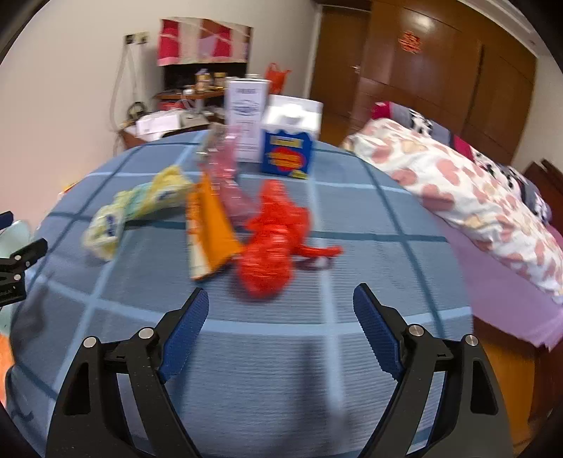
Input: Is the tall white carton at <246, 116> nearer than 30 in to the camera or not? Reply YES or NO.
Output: YES
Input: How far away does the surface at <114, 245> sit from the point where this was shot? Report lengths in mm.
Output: Measured from the camera, the surface at <114, 245> is 171 mm away.
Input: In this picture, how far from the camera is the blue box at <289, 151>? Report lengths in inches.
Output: Looking through the camera, the blue box at <289, 151> is about 11.4 in away.
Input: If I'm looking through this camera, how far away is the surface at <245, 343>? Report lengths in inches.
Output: Measured from the camera, the surface at <245, 343> is 5.5 in away.
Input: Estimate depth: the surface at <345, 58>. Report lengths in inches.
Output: The surface at <345, 58> is at a depth of 103.7 in.
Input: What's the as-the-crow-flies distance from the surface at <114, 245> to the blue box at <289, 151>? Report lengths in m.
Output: The distance of the surface at <114, 245> from the blue box at <289, 151> is about 0.247 m.
